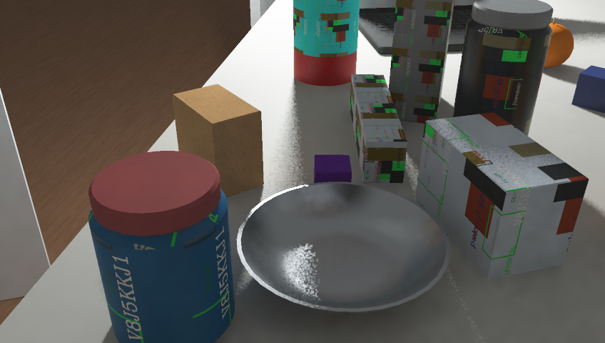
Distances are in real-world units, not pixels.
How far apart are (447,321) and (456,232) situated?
9.0 centimetres

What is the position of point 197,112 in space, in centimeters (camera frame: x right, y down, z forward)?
(-9.1, -5.1, 48.4)

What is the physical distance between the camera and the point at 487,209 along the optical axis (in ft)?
1.297

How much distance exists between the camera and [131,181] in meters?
0.319

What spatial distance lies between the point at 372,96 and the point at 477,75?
121 mm

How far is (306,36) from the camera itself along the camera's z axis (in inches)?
28.43

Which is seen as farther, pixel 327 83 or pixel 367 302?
pixel 327 83

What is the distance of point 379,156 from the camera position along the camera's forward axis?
51.4 cm

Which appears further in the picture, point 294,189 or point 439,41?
point 439,41

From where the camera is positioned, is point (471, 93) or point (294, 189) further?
point (471, 93)

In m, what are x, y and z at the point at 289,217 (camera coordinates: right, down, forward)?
(-0.011, 0.038, 0.457)

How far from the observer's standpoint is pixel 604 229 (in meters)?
0.467

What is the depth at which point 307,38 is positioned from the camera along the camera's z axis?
722 millimetres

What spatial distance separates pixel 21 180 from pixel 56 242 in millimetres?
440

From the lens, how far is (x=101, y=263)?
0.318 meters

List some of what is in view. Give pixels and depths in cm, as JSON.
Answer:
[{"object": "box", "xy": [222, 135], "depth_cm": 47.4}]

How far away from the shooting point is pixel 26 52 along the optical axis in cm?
341.6

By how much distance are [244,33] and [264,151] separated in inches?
132.47
